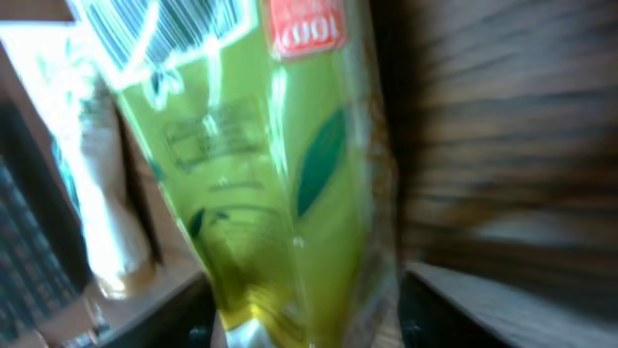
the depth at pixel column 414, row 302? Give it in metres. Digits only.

0.077

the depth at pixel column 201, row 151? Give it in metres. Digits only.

0.074

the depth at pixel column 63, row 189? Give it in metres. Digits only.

0.481

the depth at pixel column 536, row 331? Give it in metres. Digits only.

0.085

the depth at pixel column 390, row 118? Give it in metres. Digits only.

0.090

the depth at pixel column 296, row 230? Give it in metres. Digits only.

0.073

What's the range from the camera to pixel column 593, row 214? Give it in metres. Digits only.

0.068

